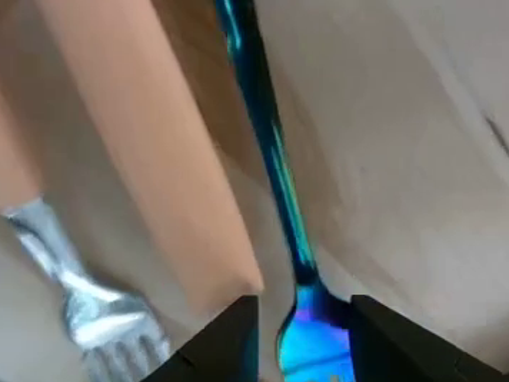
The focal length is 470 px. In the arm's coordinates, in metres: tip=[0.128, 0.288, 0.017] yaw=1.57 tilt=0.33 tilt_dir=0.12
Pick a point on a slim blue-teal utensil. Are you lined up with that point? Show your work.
Slim blue-teal utensil: at (312, 342)
Going straight down, the gripper lands at: (313, 293)
Offset right in the picture ≈ 0.000 m
Offset up in the picture ≈ -0.016 m
Picture right, in the arm's axes = (cos(yaw), sin(yaw)) = (cos(1.57), sin(1.57)) = (0.001, 1.000)
Picture up, in the arm's axes = (-sin(yaw), cos(yaw)) = (-1.000, 0.001)
Move = offset right × picture right + offset up × picture up = 0.000 × (0.001, 1.000) + (-0.016) × (-1.000, 0.001) = (0.016, 0.000) m
Goal = tip + move = (0.128, 0.288) + (0.016, 0.000) = (0.144, 0.288) m
Length of the move = √(0.016² + 0.000²) = 0.016 m
Lined up (within 0.02 m)? 0.016 < 0.02, so yes
